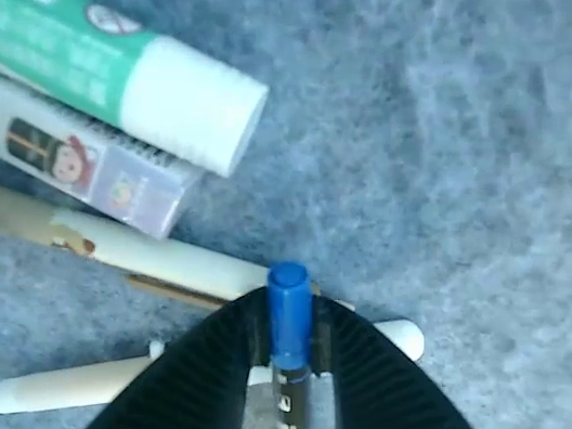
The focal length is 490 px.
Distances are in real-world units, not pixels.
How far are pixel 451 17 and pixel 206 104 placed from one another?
0.048 meters

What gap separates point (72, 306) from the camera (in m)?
0.149

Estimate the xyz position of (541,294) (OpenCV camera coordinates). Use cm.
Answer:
(6.2, 1.9, 11.6)

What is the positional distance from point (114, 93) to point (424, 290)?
0.275ft

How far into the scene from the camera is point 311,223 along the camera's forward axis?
0.118 metres

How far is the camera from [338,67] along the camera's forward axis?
9.8 cm

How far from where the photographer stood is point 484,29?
89 mm

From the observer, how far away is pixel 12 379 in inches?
6.54

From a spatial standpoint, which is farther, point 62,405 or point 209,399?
point 62,405

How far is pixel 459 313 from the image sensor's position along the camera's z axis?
123 mm

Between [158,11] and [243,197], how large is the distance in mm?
44

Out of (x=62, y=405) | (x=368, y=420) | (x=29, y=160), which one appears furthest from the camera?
(x=62, y=405)

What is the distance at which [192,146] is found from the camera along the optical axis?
0.309ft

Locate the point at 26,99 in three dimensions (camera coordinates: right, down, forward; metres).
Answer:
(-0.051, -0.023, 0.100)

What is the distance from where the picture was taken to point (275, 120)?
4.18 inches

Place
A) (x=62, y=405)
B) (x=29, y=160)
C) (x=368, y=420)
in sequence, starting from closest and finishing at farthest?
(x=368, y=420) → (x=29, y=160) → (x=62, y=405)

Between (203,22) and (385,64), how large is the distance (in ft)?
0.122

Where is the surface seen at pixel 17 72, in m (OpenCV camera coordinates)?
(-0.049, -0.026, 0.093)

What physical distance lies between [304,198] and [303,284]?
2.0 cm

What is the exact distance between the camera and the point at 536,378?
0.426ft

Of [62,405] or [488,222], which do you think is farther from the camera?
[62,405]

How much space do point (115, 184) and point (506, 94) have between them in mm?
82
